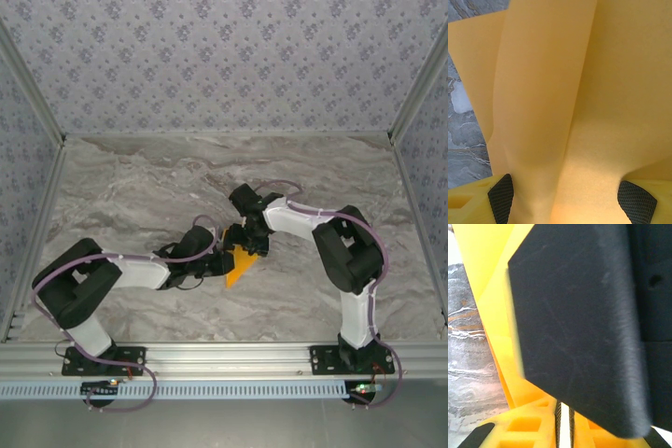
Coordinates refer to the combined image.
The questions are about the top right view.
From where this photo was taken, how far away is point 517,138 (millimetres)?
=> Its depth is about 86 mm.
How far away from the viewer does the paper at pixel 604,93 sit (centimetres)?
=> 7.0 cm from the camera.
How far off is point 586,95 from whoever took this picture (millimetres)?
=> 72 mm from the camera.
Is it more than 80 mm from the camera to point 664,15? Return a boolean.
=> false
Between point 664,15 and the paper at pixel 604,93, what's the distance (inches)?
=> Around 1.2 in.
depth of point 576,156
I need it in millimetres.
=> Somewhere near 87 mm.
